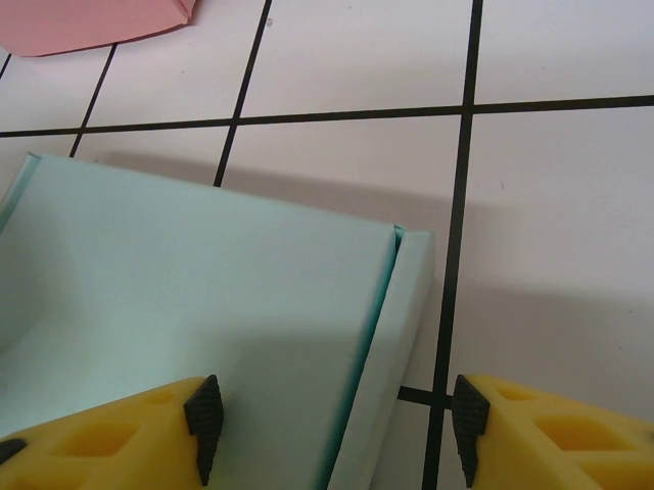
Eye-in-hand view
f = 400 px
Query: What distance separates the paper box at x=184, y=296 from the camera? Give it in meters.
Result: 0.108 m
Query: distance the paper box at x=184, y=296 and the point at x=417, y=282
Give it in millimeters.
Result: 61 mm
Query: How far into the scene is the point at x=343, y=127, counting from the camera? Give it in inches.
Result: 6.3 in
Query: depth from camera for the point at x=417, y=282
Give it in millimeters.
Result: 96 mm
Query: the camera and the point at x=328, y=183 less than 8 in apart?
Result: Yes
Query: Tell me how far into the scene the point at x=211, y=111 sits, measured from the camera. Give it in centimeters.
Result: 18.9 cm
